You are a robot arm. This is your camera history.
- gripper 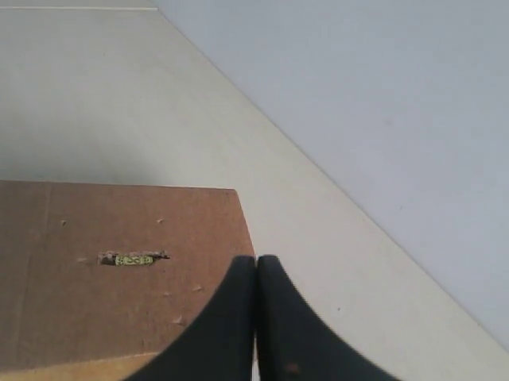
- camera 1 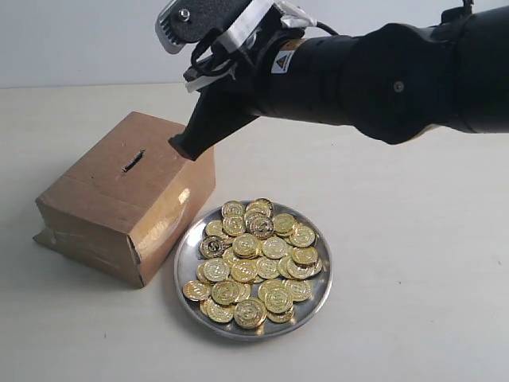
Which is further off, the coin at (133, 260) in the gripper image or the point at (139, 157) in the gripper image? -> The point at (139, 157) in the gripper image
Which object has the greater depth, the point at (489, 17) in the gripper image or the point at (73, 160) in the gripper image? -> The point at (73, 160) in the gripper image
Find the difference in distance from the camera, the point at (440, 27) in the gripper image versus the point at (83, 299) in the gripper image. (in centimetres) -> 14.0 cm
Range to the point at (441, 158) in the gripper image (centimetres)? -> 41.9 cm
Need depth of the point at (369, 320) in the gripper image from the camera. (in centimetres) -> 41.7 cm
